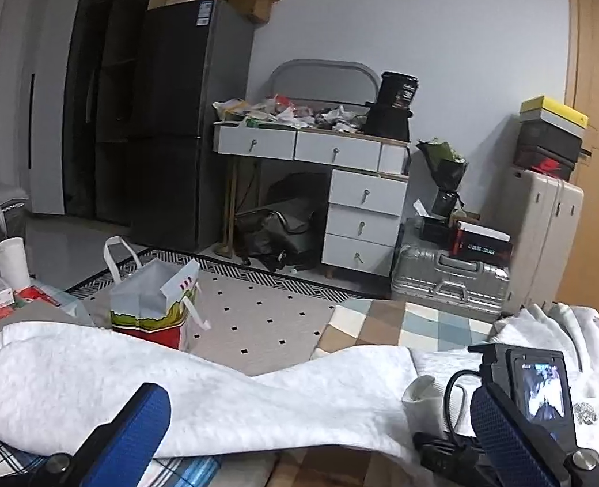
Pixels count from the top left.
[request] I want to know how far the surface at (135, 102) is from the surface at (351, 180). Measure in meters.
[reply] 1.17 m
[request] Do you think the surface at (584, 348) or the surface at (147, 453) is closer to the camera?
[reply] The surface at (147, 453)
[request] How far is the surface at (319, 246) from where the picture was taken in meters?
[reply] 1.65 m
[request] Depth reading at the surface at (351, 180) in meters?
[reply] 1.43 m
